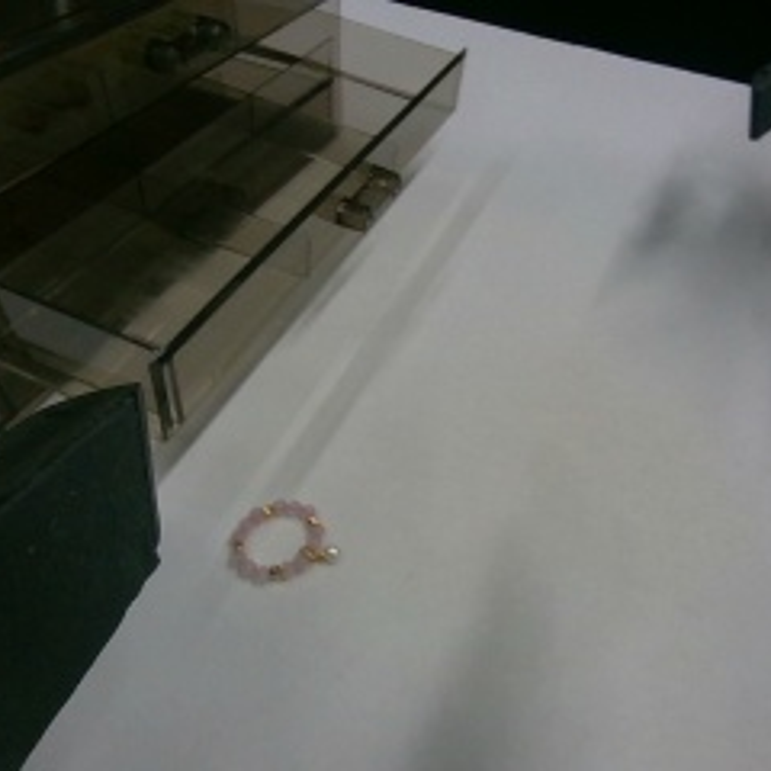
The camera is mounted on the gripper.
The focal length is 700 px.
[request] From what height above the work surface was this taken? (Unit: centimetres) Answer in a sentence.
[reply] The camera is at 18.9 cm.
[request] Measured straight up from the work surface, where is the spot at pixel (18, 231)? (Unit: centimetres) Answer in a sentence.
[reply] It's 5.9 cm up.
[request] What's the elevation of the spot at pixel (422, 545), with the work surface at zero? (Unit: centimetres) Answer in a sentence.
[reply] Its height is 0.0 cm.
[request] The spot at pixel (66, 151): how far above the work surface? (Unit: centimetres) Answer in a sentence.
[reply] Its height is 7.3 cm.
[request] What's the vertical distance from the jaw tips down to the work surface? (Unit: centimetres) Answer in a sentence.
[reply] I'd estimate 10.2 cm.
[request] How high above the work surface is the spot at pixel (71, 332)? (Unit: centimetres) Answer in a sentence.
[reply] It's 5.7 cm up.
